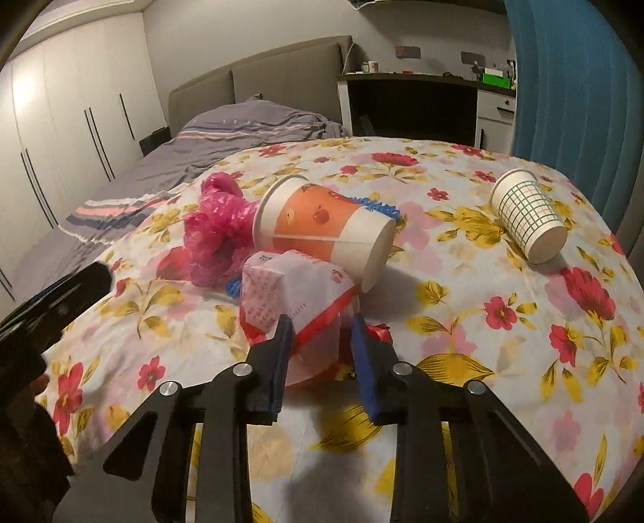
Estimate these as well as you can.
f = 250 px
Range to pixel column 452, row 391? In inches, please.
Somewhere near 2.6 in.
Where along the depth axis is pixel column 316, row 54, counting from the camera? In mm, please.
1178 mm from the camera.
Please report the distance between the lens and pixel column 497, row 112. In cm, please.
Around 81.0 cm.
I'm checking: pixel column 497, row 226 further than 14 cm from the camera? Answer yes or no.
yes
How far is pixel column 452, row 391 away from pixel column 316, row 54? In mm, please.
Looks like 1778 mm.
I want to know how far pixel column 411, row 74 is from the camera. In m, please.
I'd estimate 0.903 m.
